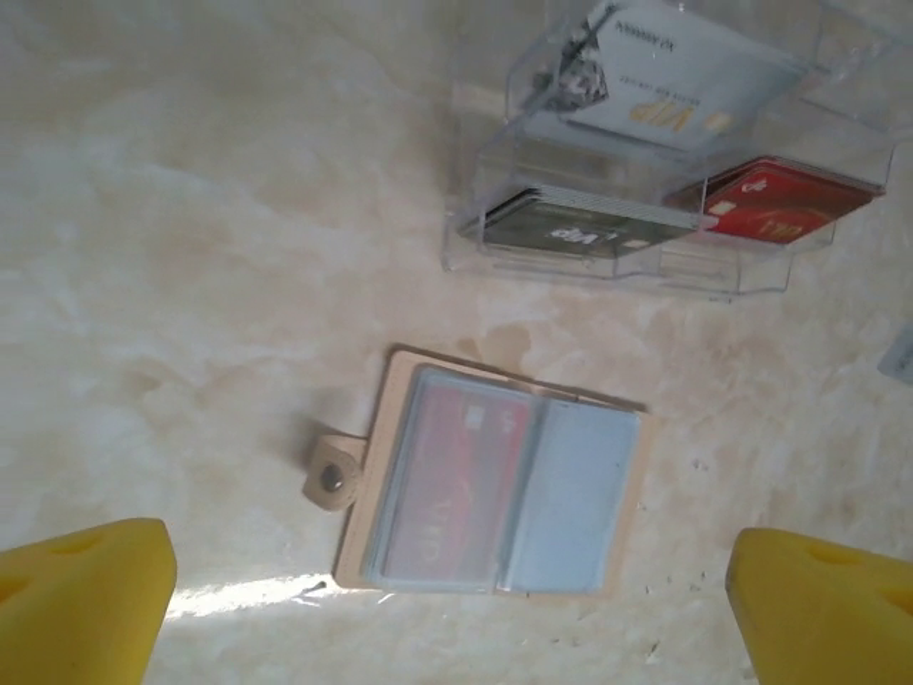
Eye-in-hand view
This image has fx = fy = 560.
Q1. I need the white card at (671, 86) at the red card at (457, 485). Do I move it left or right in the picture?
A1. Left

Q2. To get to the white card at (671, 86) in this view, which way must the card holder at (492, 493) slide, left or right?
A2. Right

Q3. Image-space vertical direction needed to move the white card at (671, 86) onto the red card at (457, 485): up or down?
A3. Down

Q4. In camera terms, the target is the dark card at (571, 226): what left/right, up/down and forward/back move should the red card at (457, 485) make to get there? (Unit: cm) No need to be exact.
A4. 5 cm to the right, 11 cm up, 2 cm back

Q5. In this photo, which way must the white card at (671, 86) travel vertically to reach the card holder at (492, 493): up or down?
A5. Down

